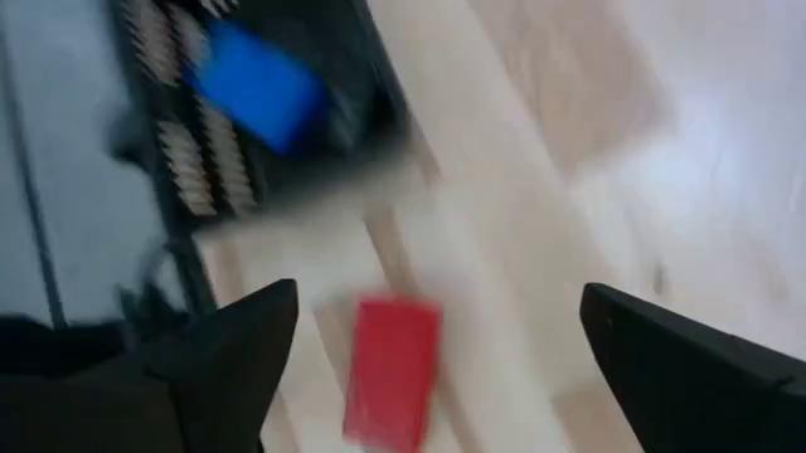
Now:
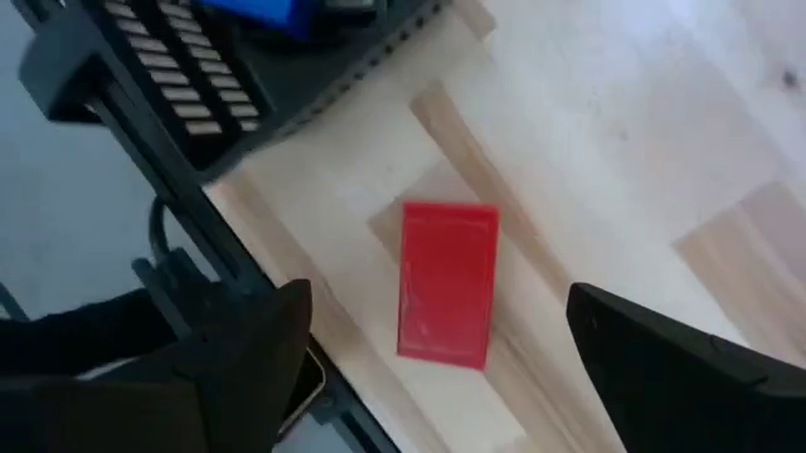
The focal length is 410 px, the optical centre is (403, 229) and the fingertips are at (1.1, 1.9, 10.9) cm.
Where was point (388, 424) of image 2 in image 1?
out of view
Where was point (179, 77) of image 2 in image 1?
[196, 157]
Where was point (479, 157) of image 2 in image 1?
[407, 276]
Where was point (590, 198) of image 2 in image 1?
[489, 335]
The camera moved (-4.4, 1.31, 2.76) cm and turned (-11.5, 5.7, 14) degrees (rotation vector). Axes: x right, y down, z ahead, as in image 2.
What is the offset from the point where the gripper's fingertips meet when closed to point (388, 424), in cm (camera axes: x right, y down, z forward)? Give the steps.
In image 1: out of view, so can't triangulate
Estimated depth ≈ 18.3 cm
Right of the camera = (x − centre x) × depth ÷ focal length = (388 − 403) × 18.3 ÷ 410 = -0.7 cm
Down from the camera = (y − centre y) × depth ÷ focal length = (424 − 229) × 18.3 ÷ 410 = 8.7 cm
From the fingertips = (right, down, depth) − fingertips = (-0.7, 8.7, 18.3) − (1.1, 1.9, 10.9) = (-1.8, 6.8, 7.4) cm
If I closed now, would that point be between the fingertips? no
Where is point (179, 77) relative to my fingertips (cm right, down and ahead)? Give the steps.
In image 1: (196, 157)
Lens distortion: small
Corrected for the turn = (196, 157) rotated by (11.5, -5.7, -14) degrees = (107, 126)
Disparity in x = 107 − 179 = -72 px
Pixels from centre = 107 − 403 = -296 px
Depth = (focal length × move right − pixels from centre × move ahead) ÷ disparity = (410 × (-4.4) − (-296) × 2.76) ÷ (-72) = (-1804 − (-816.96)) ÷ (-72) = -987.04 ÷ (-72) = 13.7 cm
Right of the camera = (x − centre x) × depth ÷ focal length = (179 − 403) × 13.7 ÷ 410 = -7.5 cm
Down from the camera = (y − centre y) × depth ÷ focal length = (77 − 229) × 13.7 ÷ 410 = -5.1 cm
From the fingertips = (right, down, depth) − fingertips = (-7.5, -5.1, 13.7) − (1.1, 1.9, 10.9) = (-8.6, -7.0, 2.8) cm
If I closed now, would that point be between the fingertips? no
